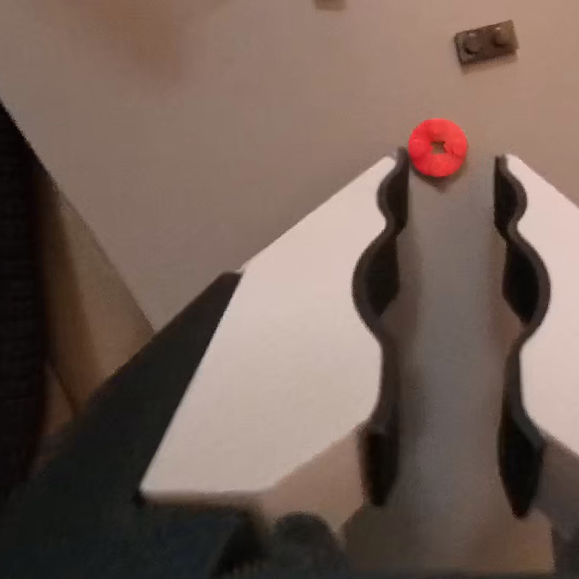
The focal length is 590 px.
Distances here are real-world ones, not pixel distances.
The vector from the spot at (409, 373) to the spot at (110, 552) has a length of 11.4cm.
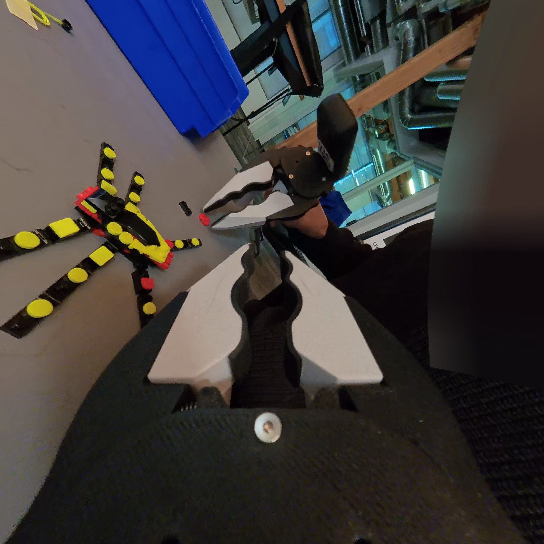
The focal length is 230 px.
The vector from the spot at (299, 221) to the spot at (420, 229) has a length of 15.9cm.
